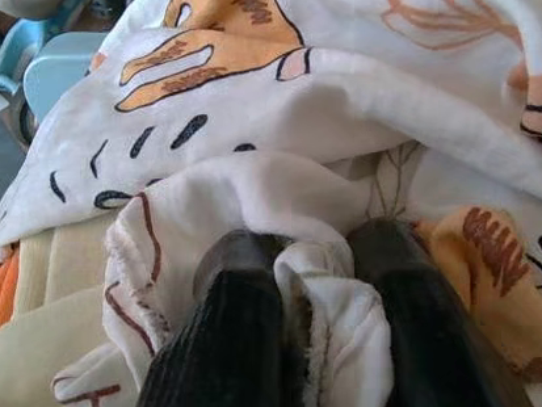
depth reading for the spot at x=193, y=225 - 0.088 m
measured depth of the spot at x=167, y=313 - 0.082 m
more distant of the spot at x=343, y=33 / the spot at x=116, y=402 - the spot at x=343, y=33
sensor-to-spot at x=530, y=345 distance - 0.082 m
the spot at x=285, y=103 camera range - 0.093 m
depth to the spot at x=309, y=205 - 0.087 m
